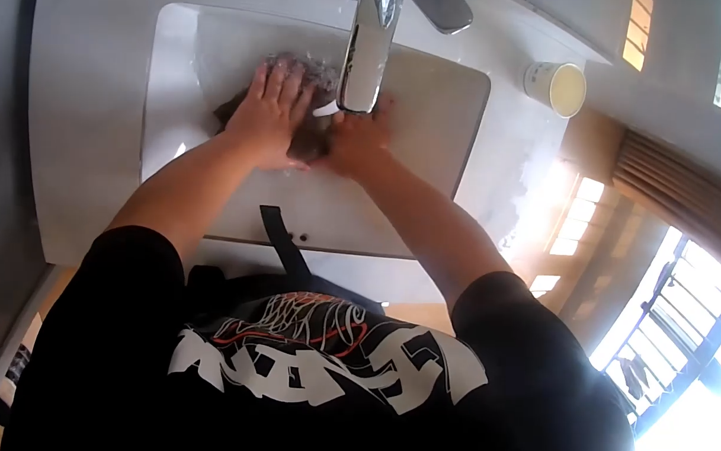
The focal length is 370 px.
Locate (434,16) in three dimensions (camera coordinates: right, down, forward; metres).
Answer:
(0.056, -0.146, 0.225)

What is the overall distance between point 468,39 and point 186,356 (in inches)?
18.09

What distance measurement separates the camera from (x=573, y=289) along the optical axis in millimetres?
2099

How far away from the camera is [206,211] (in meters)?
0.326

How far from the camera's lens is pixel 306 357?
0.255m

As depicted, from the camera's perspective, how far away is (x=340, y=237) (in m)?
0.540

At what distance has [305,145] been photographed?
518 millimetres

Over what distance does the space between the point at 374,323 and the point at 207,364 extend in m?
0.144

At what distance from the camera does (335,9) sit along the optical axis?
1.144 ft

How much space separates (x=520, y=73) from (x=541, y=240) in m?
1.591

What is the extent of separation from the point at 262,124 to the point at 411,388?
383mm

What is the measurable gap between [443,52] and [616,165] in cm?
184.9

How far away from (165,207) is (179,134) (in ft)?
0.745

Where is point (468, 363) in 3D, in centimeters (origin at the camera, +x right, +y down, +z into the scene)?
(8.2, 10.3, 25.2)

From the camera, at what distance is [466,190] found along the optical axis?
53.0cm

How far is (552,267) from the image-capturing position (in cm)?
194.5

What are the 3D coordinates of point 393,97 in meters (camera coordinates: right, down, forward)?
(0.053, -0.194, 0.532)

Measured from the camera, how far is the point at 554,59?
1.485 ft
